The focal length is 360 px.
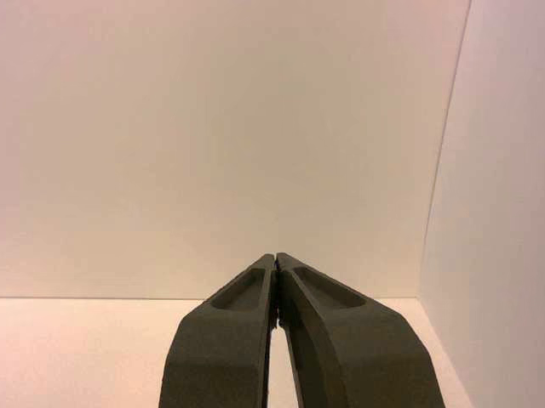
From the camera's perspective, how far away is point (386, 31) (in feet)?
1.215

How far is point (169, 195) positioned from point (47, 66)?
18.8 centimetres

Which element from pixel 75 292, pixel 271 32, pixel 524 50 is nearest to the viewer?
pixel 524 50

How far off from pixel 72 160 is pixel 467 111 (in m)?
0.439

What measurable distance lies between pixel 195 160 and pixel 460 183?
294 millimetres

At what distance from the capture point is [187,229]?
0.460 m

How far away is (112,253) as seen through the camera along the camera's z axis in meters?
0.472

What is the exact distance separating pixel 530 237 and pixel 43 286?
575mm

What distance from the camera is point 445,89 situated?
0.399 metres

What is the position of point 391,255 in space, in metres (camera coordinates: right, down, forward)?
(0.156, 0.068, 0.484)

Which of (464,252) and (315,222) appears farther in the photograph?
(315,222)

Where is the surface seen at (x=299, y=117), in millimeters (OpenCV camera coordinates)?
(29, -96, 403)

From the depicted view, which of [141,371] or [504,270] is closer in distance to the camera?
[504,270]

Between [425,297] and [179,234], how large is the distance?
33.2 cm

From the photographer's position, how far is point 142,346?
0.450 meters

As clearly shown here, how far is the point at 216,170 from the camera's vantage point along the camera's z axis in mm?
427

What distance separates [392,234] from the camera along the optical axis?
47.1 centimetres

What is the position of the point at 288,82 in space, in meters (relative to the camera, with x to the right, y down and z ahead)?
(0.016, -0.129, 0.387)

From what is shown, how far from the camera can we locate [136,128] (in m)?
0.402

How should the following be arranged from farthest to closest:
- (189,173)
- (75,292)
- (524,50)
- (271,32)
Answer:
(75,292) > (189,173) > (271,32) > (524,50)

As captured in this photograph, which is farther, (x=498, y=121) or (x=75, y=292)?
(x=75, y=292)

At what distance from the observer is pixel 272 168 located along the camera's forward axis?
1.406 feet

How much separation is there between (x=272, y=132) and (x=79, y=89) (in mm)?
215
